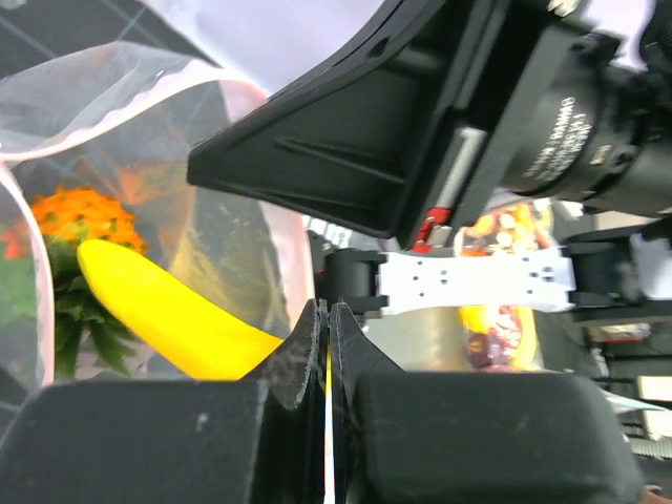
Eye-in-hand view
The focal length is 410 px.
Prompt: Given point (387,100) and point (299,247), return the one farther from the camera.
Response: Point (299,247)

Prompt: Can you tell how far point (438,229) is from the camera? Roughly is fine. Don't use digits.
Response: Fifteen centimetres

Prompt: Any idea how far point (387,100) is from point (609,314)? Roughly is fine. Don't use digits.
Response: Thirty-seven centimetres

